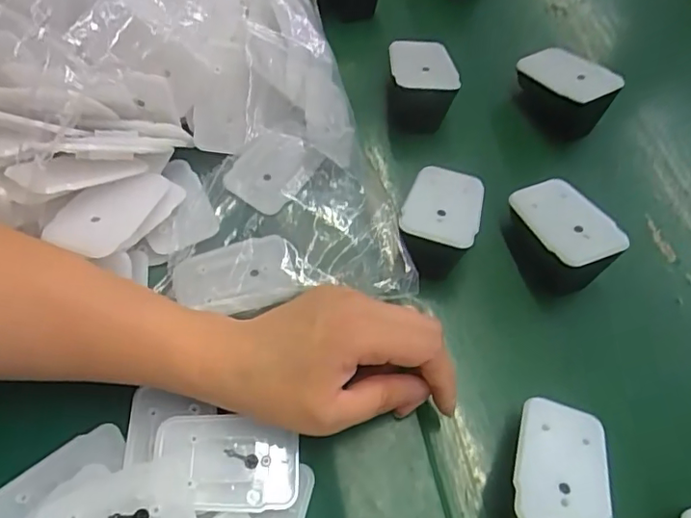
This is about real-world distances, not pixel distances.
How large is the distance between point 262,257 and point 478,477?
0.568 feet

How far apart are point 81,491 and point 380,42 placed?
38.7cm

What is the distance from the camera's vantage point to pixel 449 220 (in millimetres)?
327

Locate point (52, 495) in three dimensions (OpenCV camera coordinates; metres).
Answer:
(-0.139, 0.112, 0.265)

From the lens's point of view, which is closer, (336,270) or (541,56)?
(336,270)

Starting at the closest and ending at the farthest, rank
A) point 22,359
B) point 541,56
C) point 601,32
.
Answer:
point 22,359 → point 541,56 → point 601,32

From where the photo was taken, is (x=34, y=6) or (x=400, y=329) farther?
(x=34, y=6)

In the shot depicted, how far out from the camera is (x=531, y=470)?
0.264 metres

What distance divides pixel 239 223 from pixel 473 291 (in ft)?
0.512

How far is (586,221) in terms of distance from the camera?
331 mm

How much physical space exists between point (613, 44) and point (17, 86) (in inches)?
18.18

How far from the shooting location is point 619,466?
309 millimetres

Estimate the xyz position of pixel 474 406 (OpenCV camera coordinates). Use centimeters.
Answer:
(7.3, 8.3, 31.4)

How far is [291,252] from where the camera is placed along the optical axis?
1.057 feet

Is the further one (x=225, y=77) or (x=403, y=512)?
(x=225, y=77)

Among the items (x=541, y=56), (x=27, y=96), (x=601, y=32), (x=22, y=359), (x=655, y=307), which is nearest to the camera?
(x=22, y=359)

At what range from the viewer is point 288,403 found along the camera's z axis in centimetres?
25.8

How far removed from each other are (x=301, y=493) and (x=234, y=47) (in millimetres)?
268

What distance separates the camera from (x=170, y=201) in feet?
1.071

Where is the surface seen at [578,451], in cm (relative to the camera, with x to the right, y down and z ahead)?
(11.5, 9.5, 27.6)

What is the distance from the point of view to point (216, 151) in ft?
1.202

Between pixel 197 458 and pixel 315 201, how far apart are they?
14.7 centimetres

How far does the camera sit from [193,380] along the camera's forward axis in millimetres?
266
